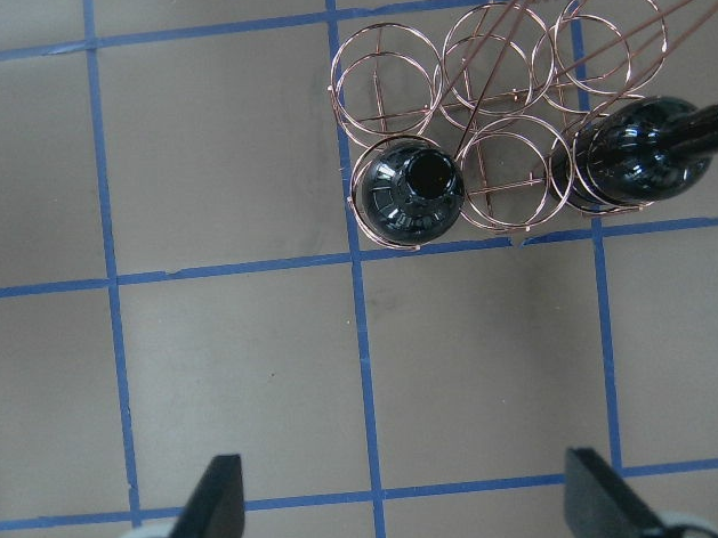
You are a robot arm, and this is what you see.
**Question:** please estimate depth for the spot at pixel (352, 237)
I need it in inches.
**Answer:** 20.6 inches

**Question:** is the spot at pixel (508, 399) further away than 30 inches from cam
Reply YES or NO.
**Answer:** NO

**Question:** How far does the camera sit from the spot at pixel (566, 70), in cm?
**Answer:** 50.5 centimetres

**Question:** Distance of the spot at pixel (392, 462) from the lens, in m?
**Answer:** 0.527 metres

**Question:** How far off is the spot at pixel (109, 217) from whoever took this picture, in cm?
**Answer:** 53.0 centimetres

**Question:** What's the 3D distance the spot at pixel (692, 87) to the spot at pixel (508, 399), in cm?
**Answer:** 35.5 centimetres

